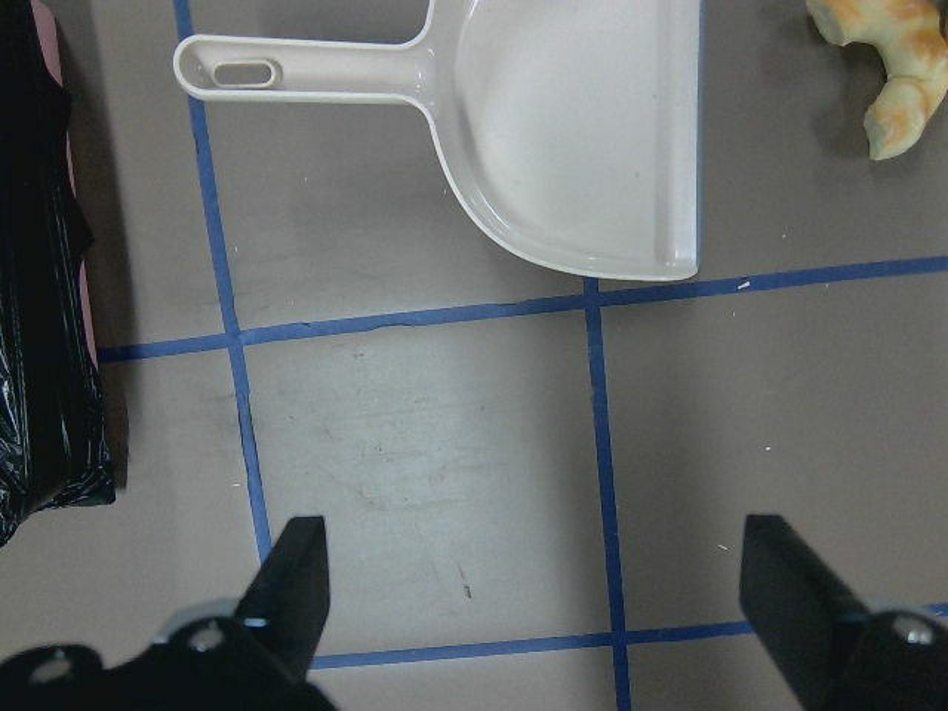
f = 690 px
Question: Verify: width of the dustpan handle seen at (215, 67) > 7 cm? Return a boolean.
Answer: false

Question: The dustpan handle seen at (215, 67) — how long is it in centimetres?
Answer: 13.0

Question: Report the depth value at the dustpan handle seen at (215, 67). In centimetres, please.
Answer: 35.4

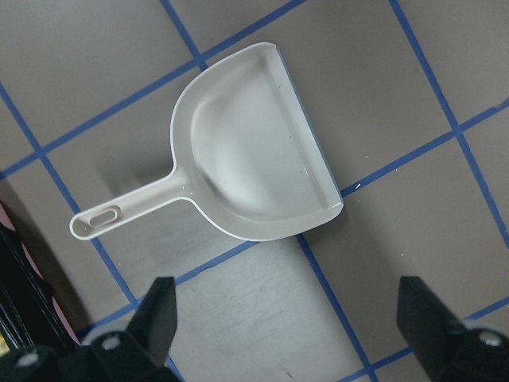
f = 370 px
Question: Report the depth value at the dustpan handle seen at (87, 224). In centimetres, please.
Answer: 40.0

